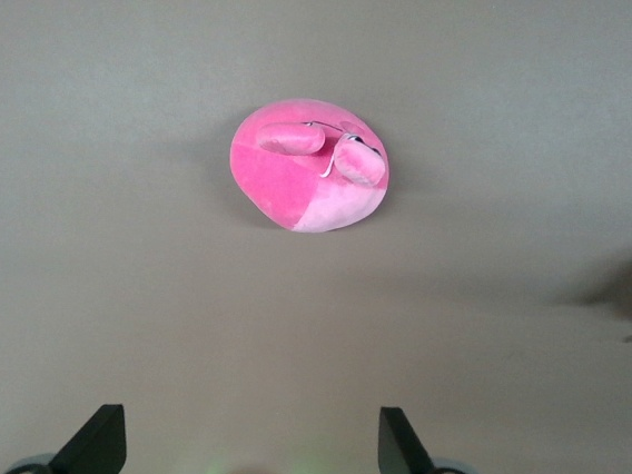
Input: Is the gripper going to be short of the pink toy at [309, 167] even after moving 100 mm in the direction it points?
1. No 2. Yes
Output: 2
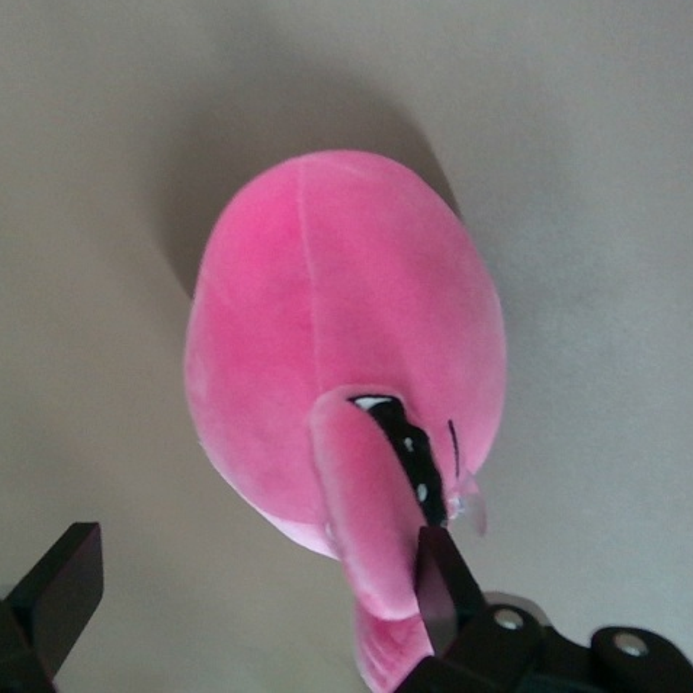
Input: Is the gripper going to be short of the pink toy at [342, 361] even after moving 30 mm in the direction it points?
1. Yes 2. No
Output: 2
